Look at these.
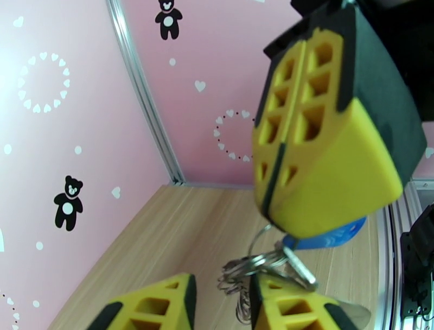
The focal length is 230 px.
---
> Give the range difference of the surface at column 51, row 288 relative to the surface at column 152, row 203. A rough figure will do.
-33 cm
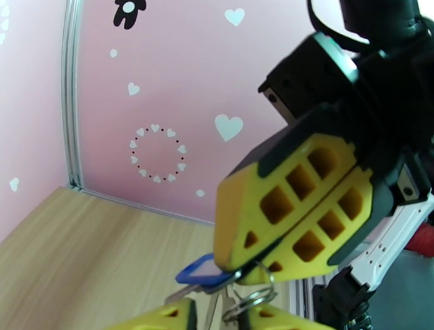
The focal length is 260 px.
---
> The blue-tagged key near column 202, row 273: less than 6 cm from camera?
No
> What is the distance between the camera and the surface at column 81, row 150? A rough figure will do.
74 cm
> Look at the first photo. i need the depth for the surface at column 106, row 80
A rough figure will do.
59 cm
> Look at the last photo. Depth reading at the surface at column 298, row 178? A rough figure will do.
9 cm
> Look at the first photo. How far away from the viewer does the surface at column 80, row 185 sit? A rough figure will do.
53 cm
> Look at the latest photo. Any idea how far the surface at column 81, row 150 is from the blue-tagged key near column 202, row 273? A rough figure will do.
77 cm
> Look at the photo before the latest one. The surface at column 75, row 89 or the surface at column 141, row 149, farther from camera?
The surface at column 141, row 149
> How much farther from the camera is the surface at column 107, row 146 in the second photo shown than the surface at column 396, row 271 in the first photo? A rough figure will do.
42 cm
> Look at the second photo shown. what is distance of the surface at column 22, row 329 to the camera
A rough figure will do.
29 cm
